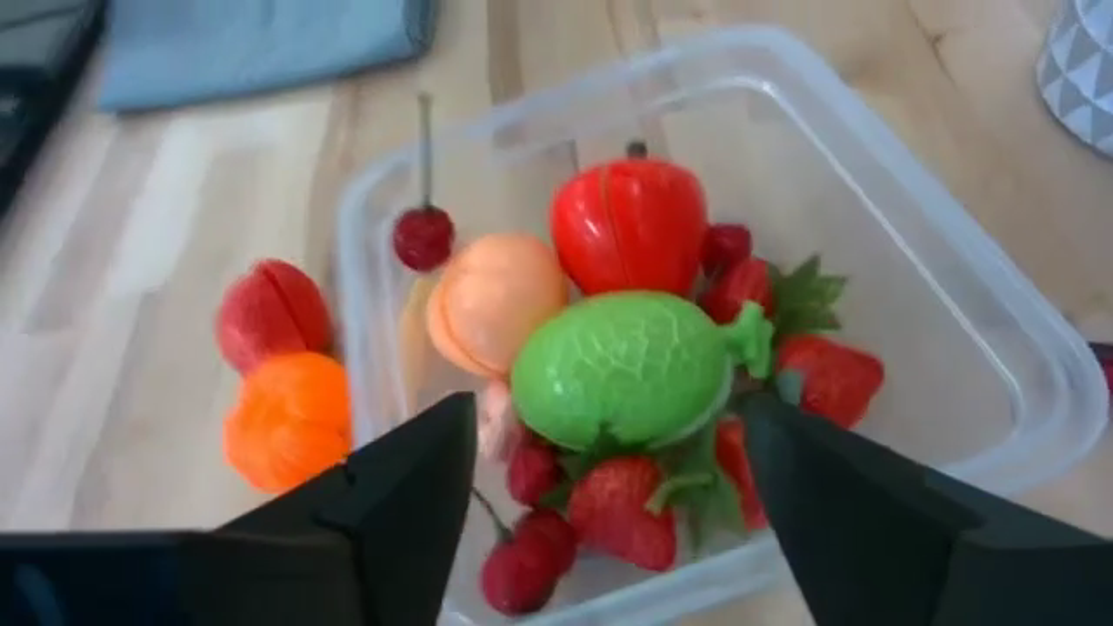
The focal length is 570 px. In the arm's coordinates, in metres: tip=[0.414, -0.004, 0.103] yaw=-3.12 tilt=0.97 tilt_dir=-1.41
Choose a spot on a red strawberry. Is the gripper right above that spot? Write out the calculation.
Red strawberry: pixel (628, 531)
Where the gripper would land: (641, 505)
Gap right in the image ≈ -0.005 m
Gap up in the image ≈ -0.006 m
Image right, in the arm's axes = (cos(yaw), sin(yaw)) = (cos(-3.12), sin(-3.12)) = (-1.000, -0.022)
Image up, in the arm's axes = (-sin(yaw), cos(yaw)) = (0.022, -1.000)
Move = gap right * image right + gap up * image up = -0.005 * (-1.000, -0.022) + (-0.006) * (0.022, -1.000) = (0.005, 0.006) m
Goal = tip + move = (0.414, -0.004) + (0.005, 0.006) = (0.419, 0.002) m
Distance to move = sqrt(0.005^2 + 0.006^2) = 0.008 m
Lined up (within 0.02 m)? 0.008 < 0.02, so yes
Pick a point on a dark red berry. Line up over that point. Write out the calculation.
Dark red berry: pixel (423, 228)
Where the gripper would land: (641, 505)
Gap right in the image ≈ -0.068 m
Gap up in the image ≈ 0.093 m
Image right, in the arm's axes = (cos(yaw), sin(yaw)) = (cos(-3.12), sin(-3.12)) = (-1.000, -0.022)
Image up, in the arm's axes = (-sin(yaw), cos(yaw)) = (0.022, -1.000)
Move = gap right * image right + gap up * image up = -0.068 * (-1.000, -0.022) + 0.093 * (0.022, -1.000) = (0.070, -0.092) m
Goal = tip + move = (0.414, -0.004) + (0.070, -0.092) = (0.484, -0.096) m
Distance to move = sqrt(0.070^2 + (-0.092)^2) = 0.116 m
Lined up before the move (within 0.02 m)? 0.116 >= 0.02, so no
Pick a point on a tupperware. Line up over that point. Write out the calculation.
Tupperware: pixel (739, 105)
Where the gripper would land: (641, 505)
Gap right in the image ≈ 0.061 m
Gap up in the image ≈ 0.195 m
Image right, in the arm's axes = (cos(yaw), sin(yaw)) = (cos(-3.12), sin(-3.12)) = (-1.000, -0.022)
Image up, in the arm's axes = (-sin(yaw), cos(yaw)) = (0.022, -1.000)
Move = gap right * image right + gap up * image up = 0.061 * (-1.000, -0.022) + 0.195 * (0.022, -1.000) = (-0.057, -0.196) m
Goal = tip + move = (0.414, -0.004) + (-0.057, -0.196) = (0.357, -0.200) m
Distance to move = sqrt((-0.057)^2 + (-0.196)^2) = 0.204 m
Lined up before the move (within 0.02 m)? 0.204 >= 0.02, so no
